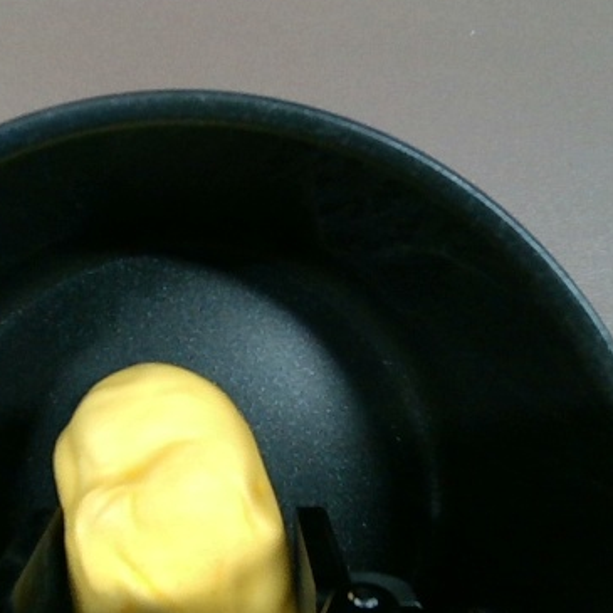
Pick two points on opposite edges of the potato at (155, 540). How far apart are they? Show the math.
True size ≈ 4.6 cm
Opposite edges: (66, 556), (283, 519)
Apparent size = √((283 − 66)² + (556 − 519)²) = 220 px
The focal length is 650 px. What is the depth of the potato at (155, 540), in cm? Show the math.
Depth = focal length × true size / apparent size = 650 × 4.6 / 220 = 13.6 cm
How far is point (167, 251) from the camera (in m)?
0.190
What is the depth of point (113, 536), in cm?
13.3
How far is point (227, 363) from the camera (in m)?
0.190
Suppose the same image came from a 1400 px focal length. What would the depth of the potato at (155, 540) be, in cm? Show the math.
Depth = focal length × true size / apparent size = 1400 × 4.6 / 220 = 29.3 cm
